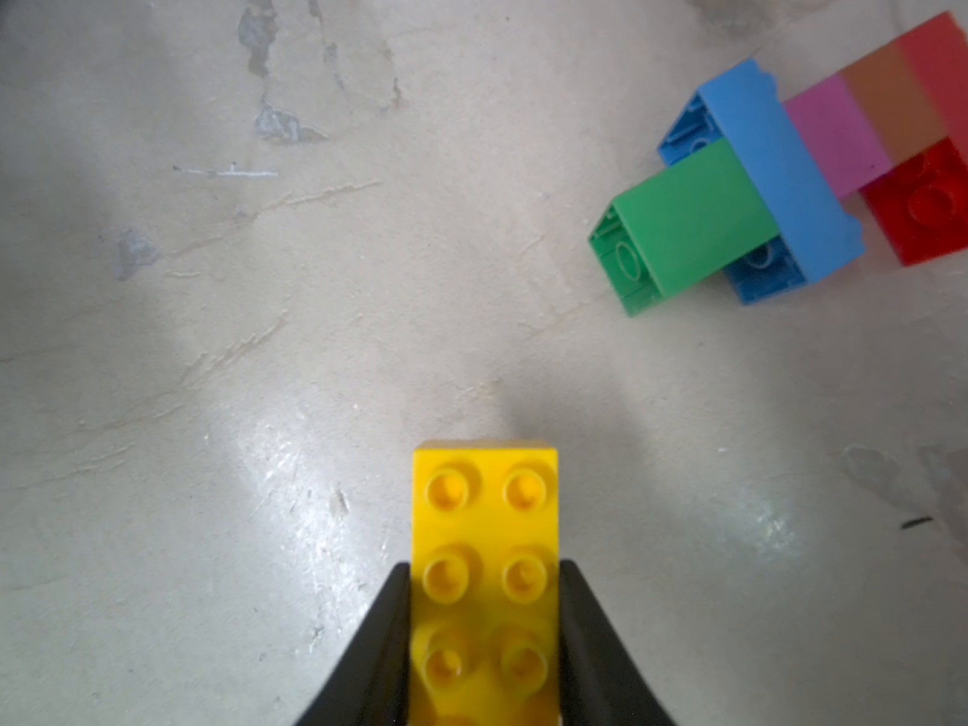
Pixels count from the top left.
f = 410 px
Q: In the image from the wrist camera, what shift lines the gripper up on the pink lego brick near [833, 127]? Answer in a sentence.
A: Shift 10.2 cm right and 9.1 cm up.
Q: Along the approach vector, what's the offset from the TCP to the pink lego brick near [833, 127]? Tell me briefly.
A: Looks like 7.5 cm.
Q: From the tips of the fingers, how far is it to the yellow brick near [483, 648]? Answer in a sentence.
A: The yellow brick near [483, 648] is 1.3 cm away.
